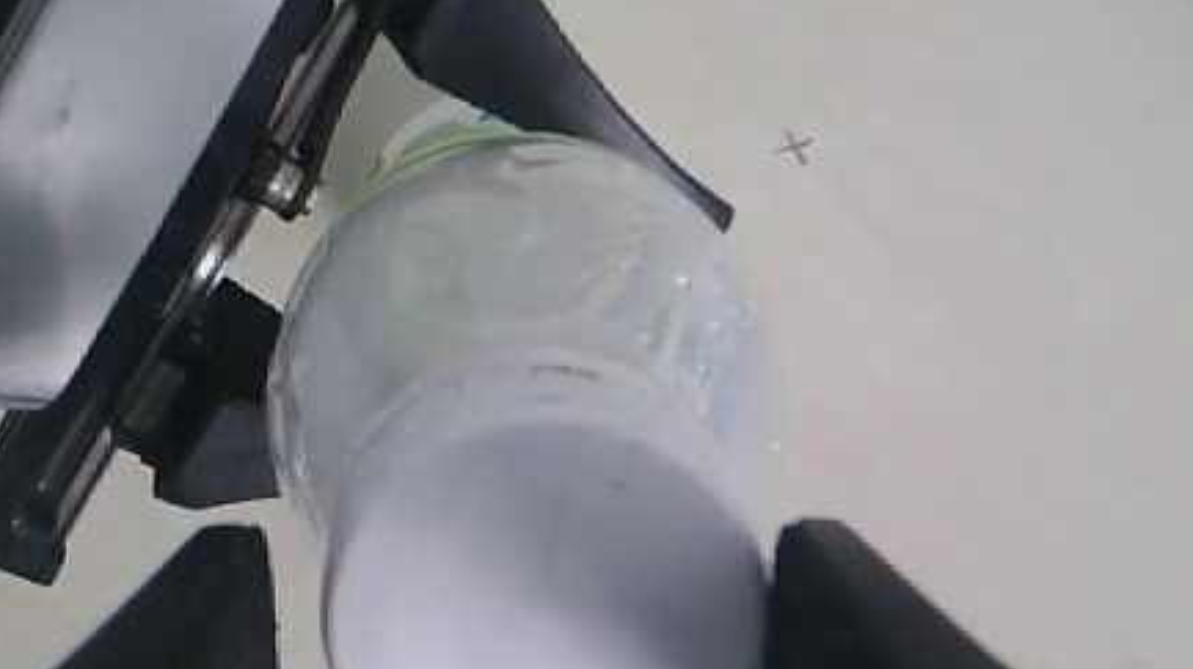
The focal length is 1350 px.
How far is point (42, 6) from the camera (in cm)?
13.0
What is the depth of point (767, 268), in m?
0.344
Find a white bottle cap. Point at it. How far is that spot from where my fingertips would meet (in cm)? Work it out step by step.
Where the fingertips would meet: at (529, 628), depth ≈ 12.0 cm
White bottle cap: at (549, 576), depth ≈ 11.8 cm
Forward = object depth - fingertip depth = 11.8 - 12.0 = -0.2 cm
Right of the fingertips ≈ 0.2 cm
Down from the fingertips ≈ -0.5 cm
Straight-line distance = √(forward² + right² + down²) = √((-0.2)² + 0.2² + (-0.5)²) = 0.6 cm
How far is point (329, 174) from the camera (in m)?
0.346
